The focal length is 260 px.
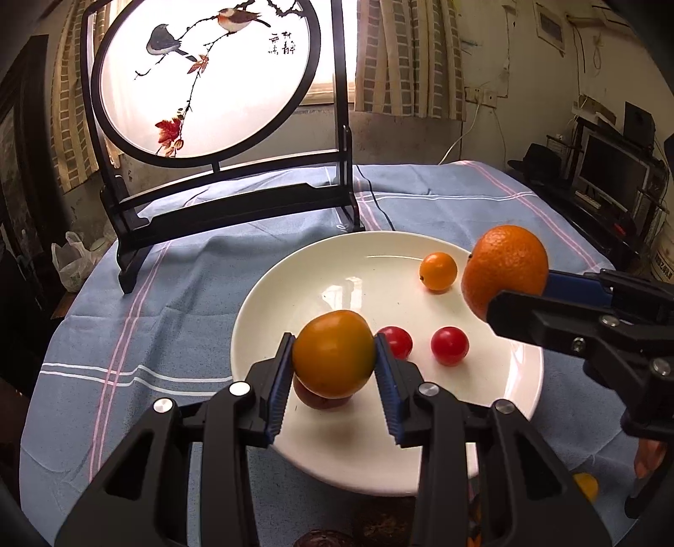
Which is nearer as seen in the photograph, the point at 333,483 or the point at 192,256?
the point at 333,483

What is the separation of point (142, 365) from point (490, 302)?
0.26 meters

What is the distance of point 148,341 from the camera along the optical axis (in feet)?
0.67

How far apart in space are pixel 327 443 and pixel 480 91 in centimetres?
131.8

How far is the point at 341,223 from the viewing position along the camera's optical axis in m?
0.37

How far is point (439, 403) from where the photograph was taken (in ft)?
0.22

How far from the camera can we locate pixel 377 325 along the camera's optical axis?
225mm

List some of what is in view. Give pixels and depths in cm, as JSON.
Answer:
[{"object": "smooth yellow-orange fruit", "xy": [334, 354], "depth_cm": 9.8}, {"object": "white plate", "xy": [270, 295], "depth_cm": 23.1}, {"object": "small orange", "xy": [438, 272], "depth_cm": 23.5}]

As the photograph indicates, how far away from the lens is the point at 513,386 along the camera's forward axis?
15.2 centimetres

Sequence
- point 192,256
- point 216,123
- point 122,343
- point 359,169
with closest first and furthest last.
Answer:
point 122,343 → point 216,123 → point 192,256 → point 359,169

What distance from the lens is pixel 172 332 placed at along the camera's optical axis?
0.22 meters

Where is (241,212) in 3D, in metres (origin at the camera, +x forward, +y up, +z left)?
(0.334, 0.089, 0.126)

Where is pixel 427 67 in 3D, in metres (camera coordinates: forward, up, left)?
(0.624, 0.718, -0.322)

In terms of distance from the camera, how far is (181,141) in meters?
0.25

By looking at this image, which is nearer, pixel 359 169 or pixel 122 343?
pixel 122 343

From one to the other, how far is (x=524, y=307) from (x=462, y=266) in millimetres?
195

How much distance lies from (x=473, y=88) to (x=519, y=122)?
1.101 ft

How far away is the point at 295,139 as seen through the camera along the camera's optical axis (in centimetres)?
90.4
